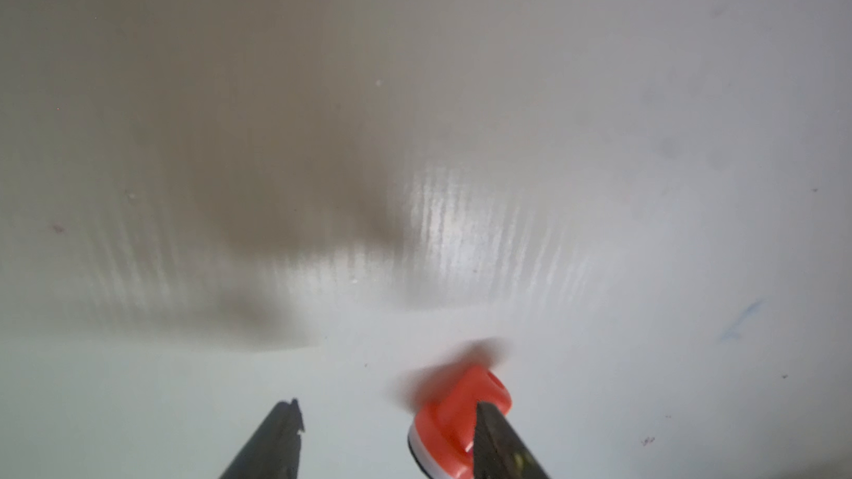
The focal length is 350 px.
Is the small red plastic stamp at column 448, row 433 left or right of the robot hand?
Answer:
It's right for the small red plastic stamp at column 448, row 433.
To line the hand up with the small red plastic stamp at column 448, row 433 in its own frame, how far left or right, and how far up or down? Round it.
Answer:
The alignment correction needed for the small red plastic stamp at column 448, row 433 in the tool frame is 0.02 metres to the right and 0.03 metres down.
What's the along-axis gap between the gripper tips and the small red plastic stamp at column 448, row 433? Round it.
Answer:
It's 0.02 metres.
